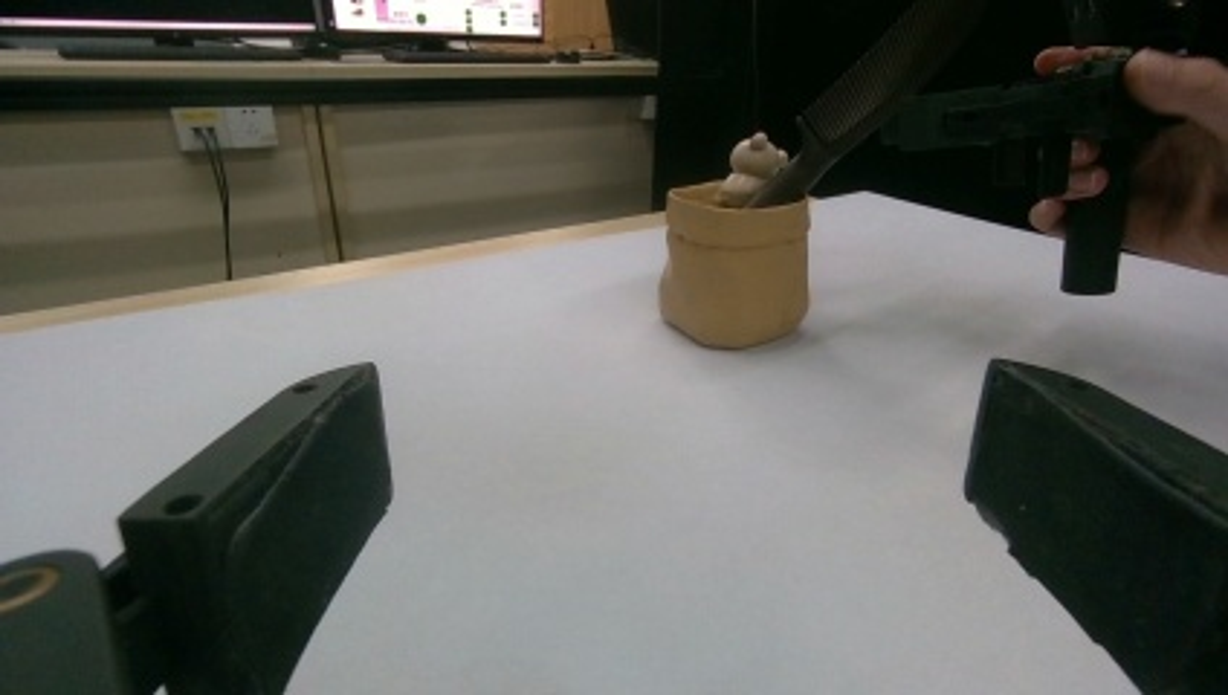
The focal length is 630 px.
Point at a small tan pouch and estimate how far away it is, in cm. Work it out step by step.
Pixel: (734, 279)
Edges: (667, 264), (806, 264)
Apparent size = 806 − 667 = 139 px
Real size ≈ 7.5 cm
Distance from the camera = focal length × real size ÷ apparent size = 630 × 7.5 ÷ 139 = 34.0 cm
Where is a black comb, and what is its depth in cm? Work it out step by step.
Pixel: (910, 50)
Edges: (841, 78), (881, 120)
Apparent size = √((881 − 841)² + (120 − 78)²) = 58 px
Real size ≈ 2.9 cm
Distance from the camera = focal length × real size ÷ apparent size = 630 × 2.9 ÷ 58 = 31.5 cm
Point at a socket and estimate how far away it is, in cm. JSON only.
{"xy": [244, 125], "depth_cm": 123.9}
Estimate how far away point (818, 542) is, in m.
0.215
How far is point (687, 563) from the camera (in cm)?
20.5
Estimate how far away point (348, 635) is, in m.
0.177
